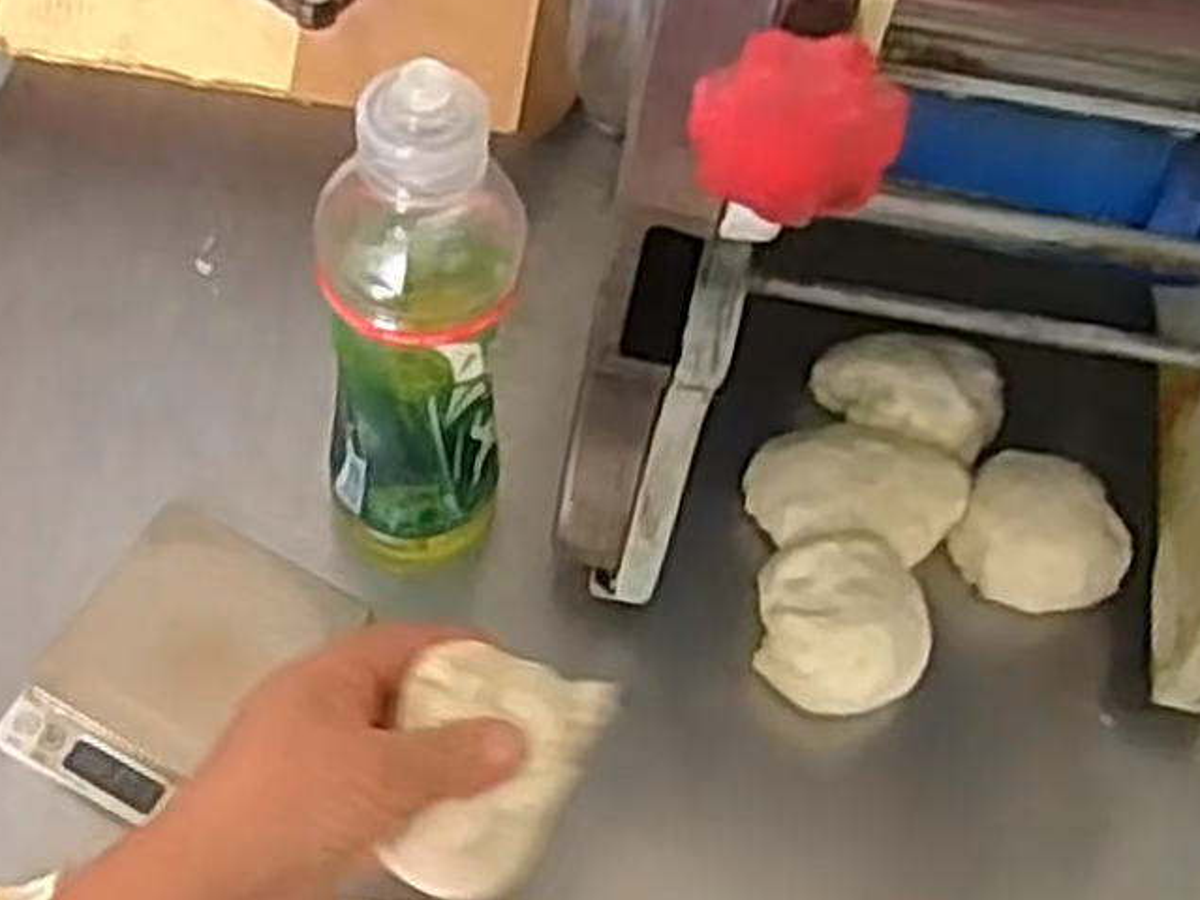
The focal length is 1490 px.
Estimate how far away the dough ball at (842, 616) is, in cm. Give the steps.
Endpoints: (842, 535), (842, 719)
Actual span ≈ 7.3 cm
Span in the image = 719 - 535 = 184 px
Distance = focal length × actual span / span in the image = 1490 × 7.3 / 184 = 59.1 cm
